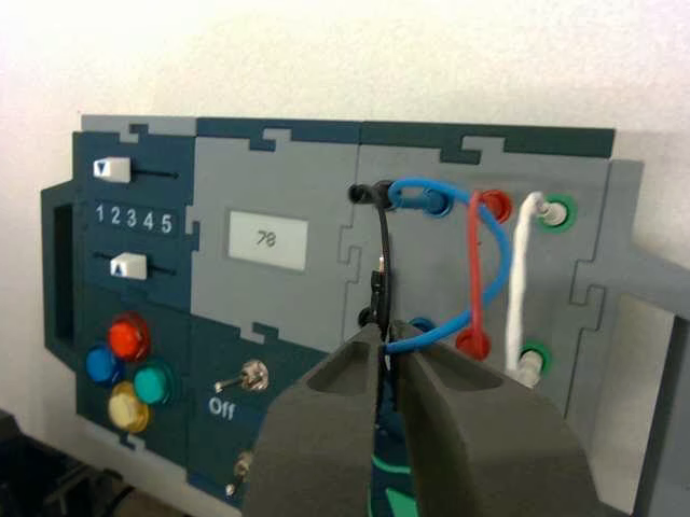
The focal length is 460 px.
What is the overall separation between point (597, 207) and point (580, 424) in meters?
0.082

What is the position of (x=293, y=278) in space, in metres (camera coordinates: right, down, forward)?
(-0.025, 0.010, 0.227)

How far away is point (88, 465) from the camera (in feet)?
1.585

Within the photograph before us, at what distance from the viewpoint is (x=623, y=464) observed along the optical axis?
0.787 feet

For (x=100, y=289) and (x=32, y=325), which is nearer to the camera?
(x=100, y=289)

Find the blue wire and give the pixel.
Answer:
(506, 262)

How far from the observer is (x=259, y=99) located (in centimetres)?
33.0

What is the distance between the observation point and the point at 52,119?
44.9 centimetres

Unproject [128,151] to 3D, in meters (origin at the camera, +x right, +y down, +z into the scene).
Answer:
(-0.126, -0.063, 0.271)

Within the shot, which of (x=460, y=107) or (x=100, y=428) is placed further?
(x=100, y=428)

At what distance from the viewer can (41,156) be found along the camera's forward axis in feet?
1.519

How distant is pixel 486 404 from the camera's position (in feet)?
0.271

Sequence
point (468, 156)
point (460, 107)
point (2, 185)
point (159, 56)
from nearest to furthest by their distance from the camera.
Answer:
point (468, 156) < point (460, 107) < point (159, 56) < point (2, 185)

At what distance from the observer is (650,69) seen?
217mm

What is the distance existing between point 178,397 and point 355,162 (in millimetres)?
178

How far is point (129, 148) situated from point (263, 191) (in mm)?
100

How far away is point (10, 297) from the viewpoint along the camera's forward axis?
20.47 inches

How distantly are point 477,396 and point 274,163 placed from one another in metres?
0.167
